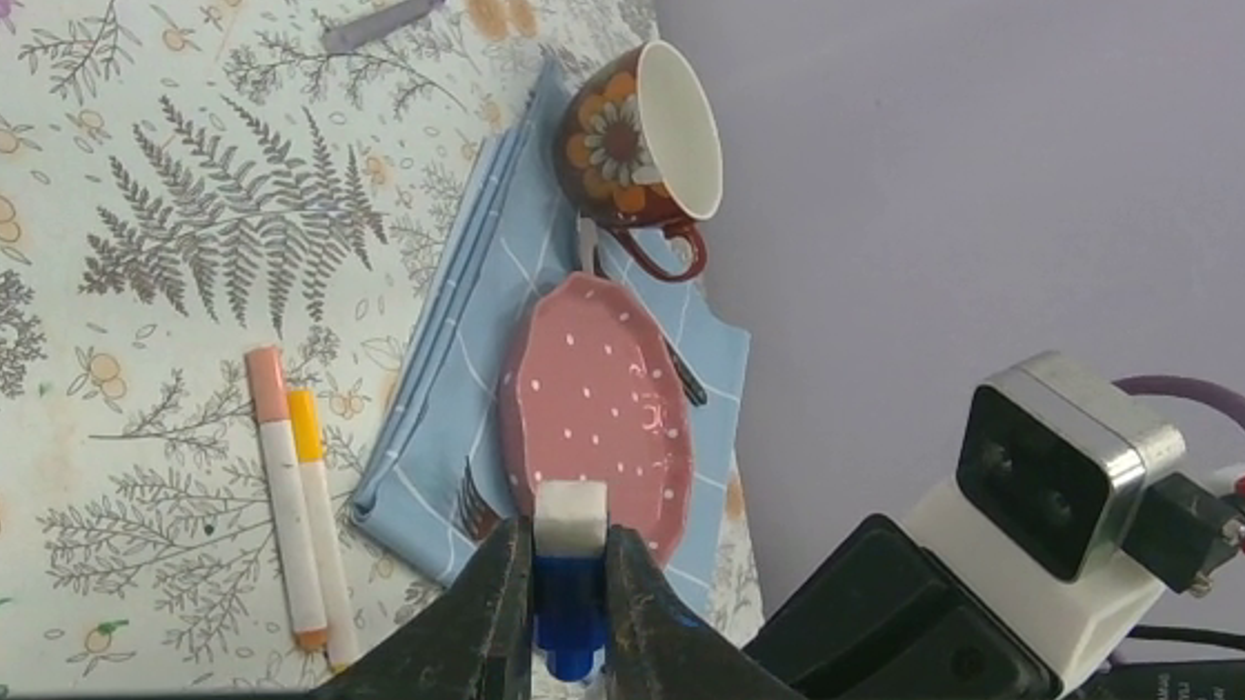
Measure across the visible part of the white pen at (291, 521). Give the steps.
Real span: about 12.4 cm
Edge pixels: (262, 350), (313, 650)
Apparent span = sqrt((313 - 262)^2 + (650 - 350)^2) = 304 px
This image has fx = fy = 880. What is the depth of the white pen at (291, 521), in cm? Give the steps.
Depth = focal length * real span / apparent span = 880 * 12.4 / 304 = 35.9 cm
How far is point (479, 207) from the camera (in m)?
0.49
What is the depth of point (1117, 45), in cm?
60.5
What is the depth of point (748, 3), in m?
0.74
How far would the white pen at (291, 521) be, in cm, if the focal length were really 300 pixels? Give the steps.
Depth = focal length * real span / apparent span = 300 * 12.4 / 304 = 12.2 cm
